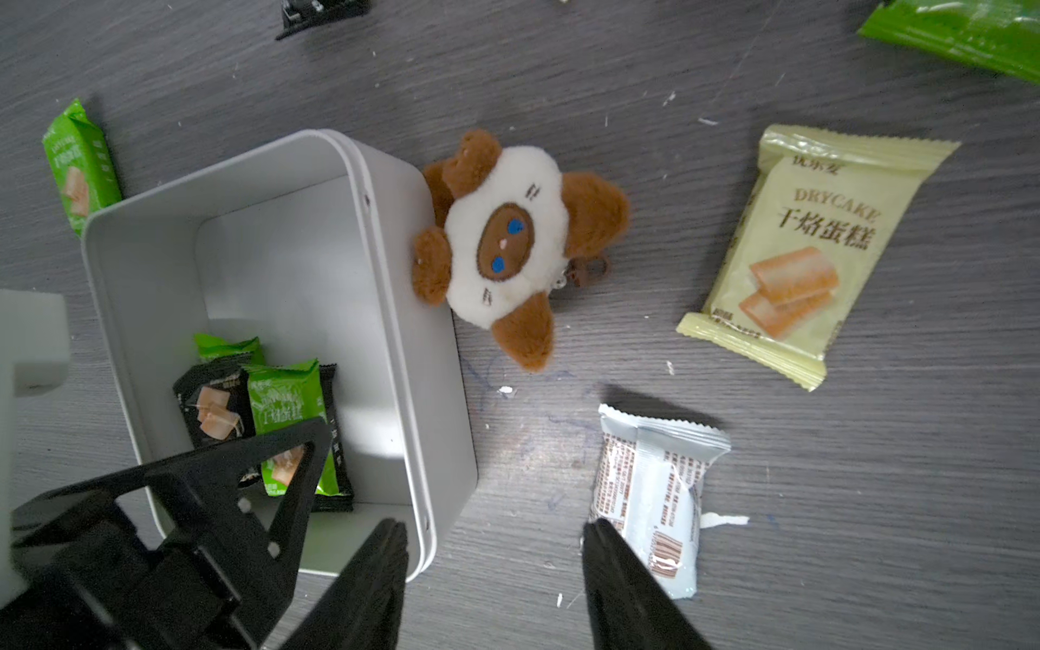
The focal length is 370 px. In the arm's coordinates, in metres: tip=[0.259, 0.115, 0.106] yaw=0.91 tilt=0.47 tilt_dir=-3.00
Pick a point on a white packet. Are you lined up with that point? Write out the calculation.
White packet: at (658, 454)
Spot straight below the gripper: (573, 406)
Offset right in the picture ≈ 0.041 m
Offset up in the picture ≈ -0.010 m
Picture right, in the arm's axes = (cos(yaw), sin(yaw)) = (cos(0.91), sin(0.91)) = (0.614, 0.790)
Picture up, in the arm's axes = (-sin(yaw), cos(yaw)) = (-0.790, 0.614)
Move = offset right · picture right + offset up · picture up = 0.041 · (0.614, 0.790) + (-0.010) · (-0.790, 0.614) = (0.033, 0.026) m
Target = tip + move = (0.259, 0.115) + (0.033, 0.026) = (0.292, 0.141) m
Distance to move = √(0.033² + 0.026²) = 0.042 m
Lined up (within 0.02 m)? 0.042 ≥ 0.02, so no
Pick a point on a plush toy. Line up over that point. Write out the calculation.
Plush toy: at (521, 218)
Spot straight below the gripper: (573, 406)
Offset right in the picture ≈ -0.016 m
Offset up in the picture ≈ 0.083 m
Picture right, in the arm's axes = (cos(yaw), sin(yaw)) = (cos(0.91), sin(0.91)) = (0.614, 0.790)
Picture up, in the arm's axes = (-sin(yaw), cos(yaw)) = (-0.790, 0.614)
Move = offset right · picture right + offset up · picture up = -0.016 · (0.614, 0.790) + 0.083 · (-0.790, 0.614) = (-0.075, 0.038) m
Target = tip + move = (0.259, 0.115) + (-0.075, 0.038) = (0.184, 0.153) m
Distance to move = √((-0.075)² + 0.038²) = 0.084 m
Lined up to begin with (within 0.02 m)? 0.084 ≥ 0.02, so no
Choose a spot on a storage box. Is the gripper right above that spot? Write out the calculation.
Storage box: at (268, 247)
Spot straight below the gripper: (573, 406)
Offset right in the picture ≈ -0.189 m
Offset up in the picture ≈ 0.076 m
Picture right, in the arm's axes = (cos(yaw), sin(yaw)) = (cos(0.91), sin(0.91)) = (0.614, 0.790)
Picture up, in the arm's axes = (-sin(yaw), cos(yaw)) = (-0.790, 0.614)
Move = offset right · picture right + offset up · picture up = -0.189 · (0.614, 0.790) + 0.076 · (-0.790, 0.614) = (-0.176, -0.103) m
Target = tip + move = (0.259, 0.115) + (-0.176, -0.103) = (0.083, 0.012) m
Distance to move = √((-0.176)² + (-0.103)²) = 0.204 m
Lined up (within 0.02 m)? 0.204 ≥ 0.02, so no
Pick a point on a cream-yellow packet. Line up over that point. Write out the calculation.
Cream-yellow packet: at (836, 188)
Spot straight below the gripper: (573, 406)
Offset right in the picture ≈ 0.093 m
Offset up in the picture ≈ 0.092 m
Picture right, in the arm's axes = (cos(yaw), sin(yaw)) = (cos(0.91), sin(0.91)) = (0.614, 0.790)
Picture up, in the arm's axes = (-sin(yaw), cos(yaw)) = (-0.790, 0.614)
Move = offset right · picture right + offset up · picture up = 0.093 · (0.614, 0.790) + 0.092 · (-0.790, 0.614) = (-0.016, 0.130) m
Target = tip + move = (0.259, 0.115) + (-0.016, 0.130) = (0.243, 0.245) m
Distance to move = √((-0.016)² + 0.130²) = 0.131 m
Lined up to begin with (within 0.02 m)? 0.131 ≥ 0.02, so no
